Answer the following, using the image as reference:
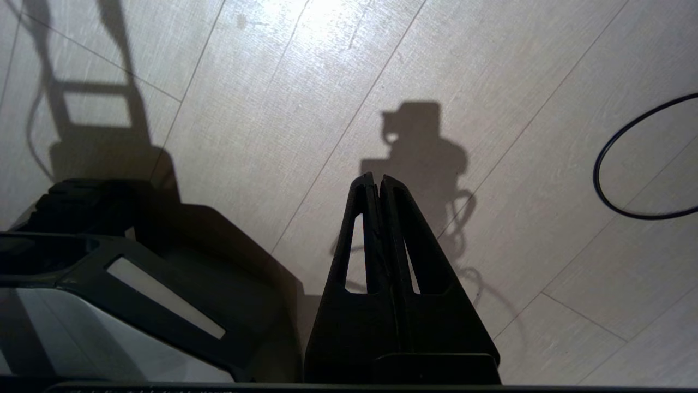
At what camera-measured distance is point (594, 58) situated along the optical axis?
0.428 metres

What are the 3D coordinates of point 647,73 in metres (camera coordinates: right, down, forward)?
(0.368, -0.155, 0.435)

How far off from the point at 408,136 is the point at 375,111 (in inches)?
2.15

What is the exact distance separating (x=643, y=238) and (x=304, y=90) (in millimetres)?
544

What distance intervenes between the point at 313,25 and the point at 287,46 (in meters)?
0.040

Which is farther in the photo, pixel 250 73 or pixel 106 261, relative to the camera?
pixel 250 73

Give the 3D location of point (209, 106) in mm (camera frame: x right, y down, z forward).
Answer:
(-183, -118, 454)

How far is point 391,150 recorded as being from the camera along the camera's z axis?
1.558ft

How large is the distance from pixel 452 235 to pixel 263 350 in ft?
1.000

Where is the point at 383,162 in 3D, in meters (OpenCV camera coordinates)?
(0.044, -0.048, 0.482)

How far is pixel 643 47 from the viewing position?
42.3 centimetres

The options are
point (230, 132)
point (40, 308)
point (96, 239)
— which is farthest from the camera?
point (230, 132)

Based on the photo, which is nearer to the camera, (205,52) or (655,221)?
(205,52)

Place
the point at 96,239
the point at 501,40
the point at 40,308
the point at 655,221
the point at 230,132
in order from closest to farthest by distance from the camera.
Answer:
the point at 40,308 → the point at 96,239 → the point at 501,40 → the point at 230,132 → the point at 655,221

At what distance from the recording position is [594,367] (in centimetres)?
63.2

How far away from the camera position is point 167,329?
11.62 inches

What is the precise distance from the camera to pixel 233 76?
0.440 metres

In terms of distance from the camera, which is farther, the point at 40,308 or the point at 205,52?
the point at 205,52

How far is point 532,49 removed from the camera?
0.424m

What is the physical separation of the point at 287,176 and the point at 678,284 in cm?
64.2

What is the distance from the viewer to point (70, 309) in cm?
26.7

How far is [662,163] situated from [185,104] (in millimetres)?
646

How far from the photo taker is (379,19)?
1.355 ft
